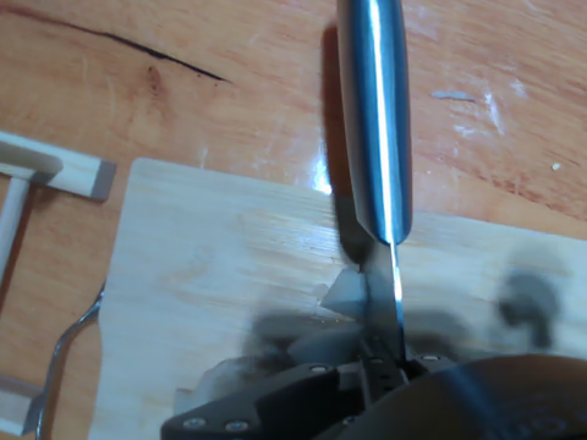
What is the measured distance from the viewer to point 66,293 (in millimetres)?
278

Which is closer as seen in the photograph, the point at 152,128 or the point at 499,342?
the point at 499,342

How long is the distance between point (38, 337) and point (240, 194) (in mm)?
126

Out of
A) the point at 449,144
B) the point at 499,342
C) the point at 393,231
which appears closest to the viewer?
the point at 393,231

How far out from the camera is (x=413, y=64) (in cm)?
27.8

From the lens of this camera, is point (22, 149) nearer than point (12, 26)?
Yes

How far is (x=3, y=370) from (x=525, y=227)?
0.268m

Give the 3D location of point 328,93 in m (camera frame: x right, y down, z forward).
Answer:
(0.018, -0.064, 0.279)

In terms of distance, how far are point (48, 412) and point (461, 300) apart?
208 millimetres

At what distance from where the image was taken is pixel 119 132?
28.2cm

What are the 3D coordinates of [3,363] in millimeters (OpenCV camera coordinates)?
(-146, 72, 278)

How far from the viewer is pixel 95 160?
0.261m

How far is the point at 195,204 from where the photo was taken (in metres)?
0.261

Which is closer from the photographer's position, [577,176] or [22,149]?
[22,149]

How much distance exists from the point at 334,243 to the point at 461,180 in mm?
73

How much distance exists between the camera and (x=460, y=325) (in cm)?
25.4

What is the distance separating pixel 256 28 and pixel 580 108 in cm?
16.5

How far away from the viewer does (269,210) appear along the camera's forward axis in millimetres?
259

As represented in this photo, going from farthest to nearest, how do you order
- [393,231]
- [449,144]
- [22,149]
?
[449,144]
[22,149]
[393,231]

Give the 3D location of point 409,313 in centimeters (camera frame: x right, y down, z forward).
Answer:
(5.3, 4.3, 25.5)

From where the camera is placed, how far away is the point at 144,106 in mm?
283

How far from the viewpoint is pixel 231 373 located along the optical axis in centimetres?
25.5

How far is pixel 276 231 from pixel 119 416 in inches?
4.45
